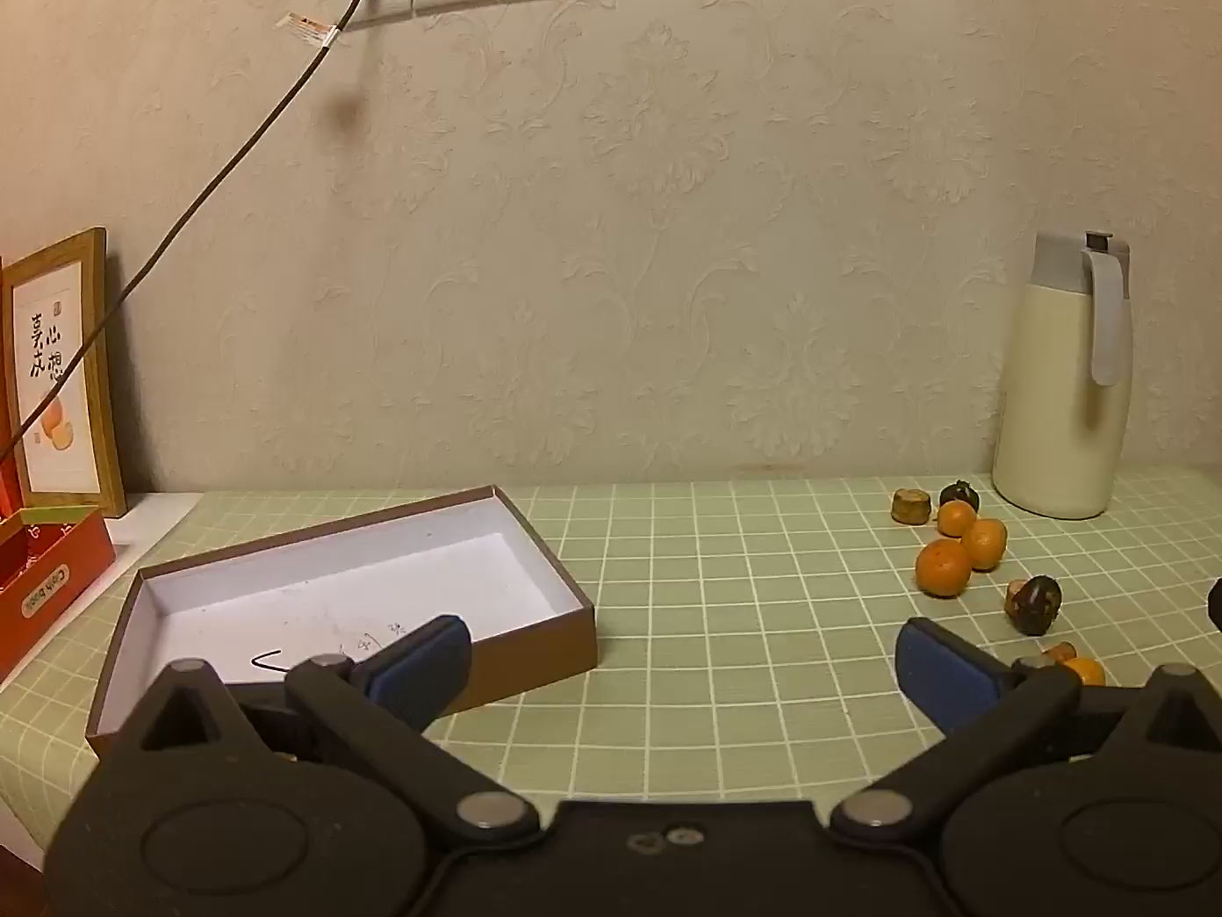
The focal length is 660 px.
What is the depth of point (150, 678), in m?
0.328
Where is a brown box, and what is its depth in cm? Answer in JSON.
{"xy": [348, 586], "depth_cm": 45.7}
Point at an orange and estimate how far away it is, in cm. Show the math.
Pixel: (944, 566)
Endpoints: (936, 596), (950, 539)
Span in the image = sqrt((950 - 936)^2 + (596 - 539)^2) = 59 px
Real span: about 4.2 cm
Depth = focal length * real span / span in the image = 660 * 4.2 / 59 = 47.0 cm
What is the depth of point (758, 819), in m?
0.061
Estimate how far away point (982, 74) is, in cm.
52.6
